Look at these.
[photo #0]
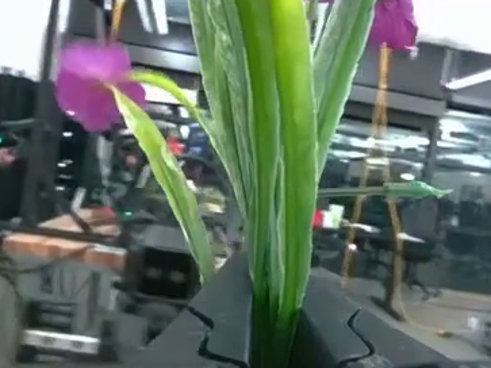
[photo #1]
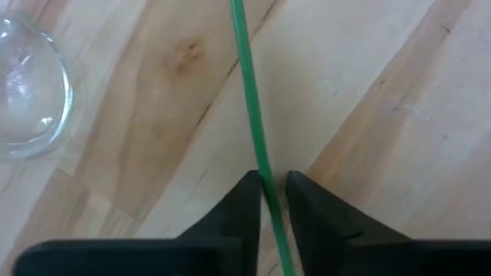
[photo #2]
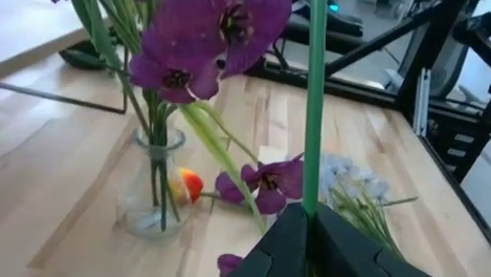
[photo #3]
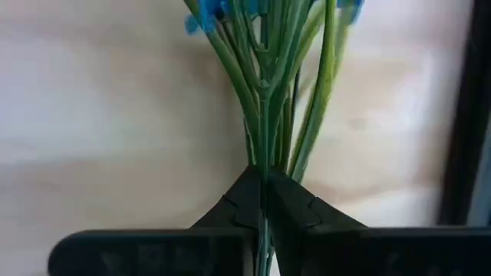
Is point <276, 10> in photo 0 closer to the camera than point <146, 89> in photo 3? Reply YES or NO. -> YES
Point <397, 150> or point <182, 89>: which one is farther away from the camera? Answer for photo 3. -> point <397, 150>
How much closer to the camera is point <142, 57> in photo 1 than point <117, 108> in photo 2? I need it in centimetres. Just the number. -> 39.3
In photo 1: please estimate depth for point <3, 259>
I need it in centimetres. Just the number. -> 12.9
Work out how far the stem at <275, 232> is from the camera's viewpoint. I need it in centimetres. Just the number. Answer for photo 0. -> 8.8
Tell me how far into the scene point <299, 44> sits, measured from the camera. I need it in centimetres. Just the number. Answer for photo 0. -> 7.8
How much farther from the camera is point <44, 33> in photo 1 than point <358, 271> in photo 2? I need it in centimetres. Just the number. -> 4.9
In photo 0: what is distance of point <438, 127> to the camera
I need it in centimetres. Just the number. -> 438.9
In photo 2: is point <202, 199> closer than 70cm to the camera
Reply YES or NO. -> YES
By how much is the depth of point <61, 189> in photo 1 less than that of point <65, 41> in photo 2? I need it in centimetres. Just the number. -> 20.0
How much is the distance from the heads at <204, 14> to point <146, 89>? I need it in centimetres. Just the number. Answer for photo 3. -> 3.9
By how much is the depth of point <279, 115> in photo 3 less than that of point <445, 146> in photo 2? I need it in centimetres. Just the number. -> 66.5
